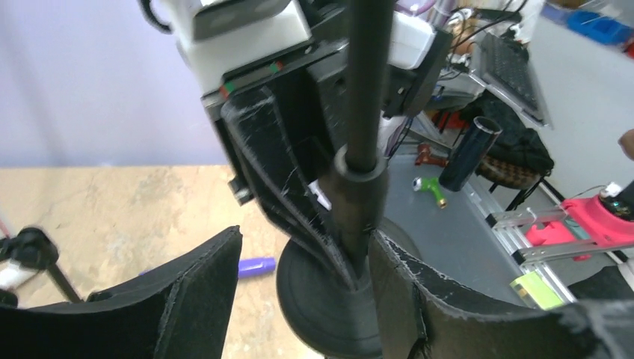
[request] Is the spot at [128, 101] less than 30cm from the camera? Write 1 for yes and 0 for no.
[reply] 0
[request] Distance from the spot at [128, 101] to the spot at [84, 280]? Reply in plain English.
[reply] Roughly 36.3cm.
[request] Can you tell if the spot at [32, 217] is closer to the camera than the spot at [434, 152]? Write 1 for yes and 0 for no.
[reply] 1
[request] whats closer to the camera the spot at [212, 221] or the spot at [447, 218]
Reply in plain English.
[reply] The spot at [212, 221], it seems.
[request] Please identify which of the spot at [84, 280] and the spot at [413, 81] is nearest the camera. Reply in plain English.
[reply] Looks like the spot at [413, 81].
